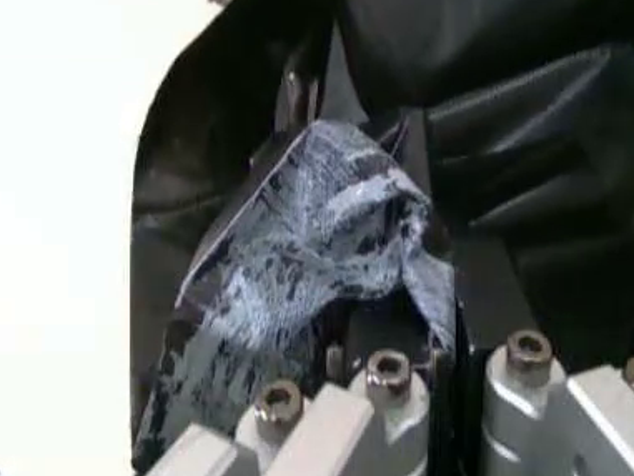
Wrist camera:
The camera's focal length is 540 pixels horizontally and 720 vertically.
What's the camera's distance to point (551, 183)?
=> About 0.244 m.
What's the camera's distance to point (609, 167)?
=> About 0.245 m.
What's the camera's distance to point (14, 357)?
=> About 0.508 m.
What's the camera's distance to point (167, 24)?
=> About 0.340 m.
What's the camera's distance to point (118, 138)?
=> About 0.383 m.
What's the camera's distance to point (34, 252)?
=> About 0.452 m.
